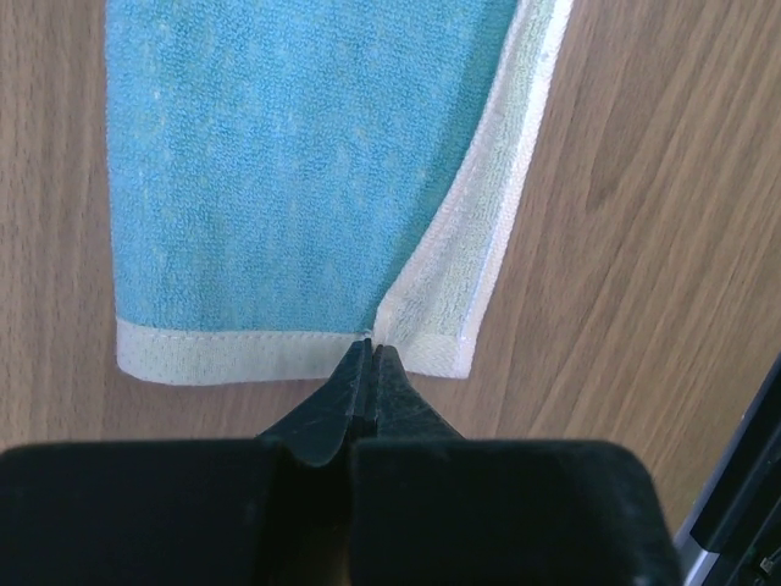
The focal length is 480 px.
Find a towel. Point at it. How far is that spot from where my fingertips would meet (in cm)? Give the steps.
Where the fingertips would meet: pixel (375, 352), depth: about 14.9 cm
Towel: pixel (319, 159), depth: about 14.4 cm
Ahead = object depth - fingertip depth = 14.4 - 14.9 = -0.5 cm
Right of the fingertips: about -1.7 cm
Down from the fingertips: about -5.9 cm
Straight-line distance = sqrt(ahead^2 + right^2 + down^2) = sqrt((-0.5)^2 + (-1.7)^2 + (-5.9)^2) = 6.2 cm
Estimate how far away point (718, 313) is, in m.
0.190
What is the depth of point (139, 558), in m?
0.030
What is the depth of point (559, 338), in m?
0.182
